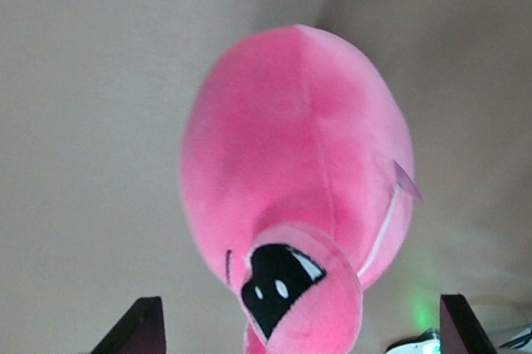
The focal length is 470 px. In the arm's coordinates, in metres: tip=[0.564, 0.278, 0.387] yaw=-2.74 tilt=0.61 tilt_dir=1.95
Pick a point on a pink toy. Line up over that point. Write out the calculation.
Pink toy: at (296, 157)
Going straight down, the gripper lands at: (311, 132)
Offset right in the image ≈ -0.008 m
Offset up in the image ≈ -0.008 m
Image right, in the arm's axes = (cos(yaw), sin(yaw)) = (cos(-2.74), sin(-2.74)) = (-0.920, -0.391)
Image up, in the arm's axes = (-sin(yaw), cos(yaw)) = (0.391, -0.920)
Move = offset right × image right + offset up × image up = -0.008 × (-0.920, -0.391) + (-0.008) × (0.391, -0.920) = (0.004, 0.010) m
Target = tip + move = (0.564, 0.278) + (0.004, 0.010) = (0.568, 0.288) m
Distance to move = √(0.004² + 0.010²) = 0.011 m
Lined up to begin with (within 0.02 m)? 0.011 < 0.02, so yes
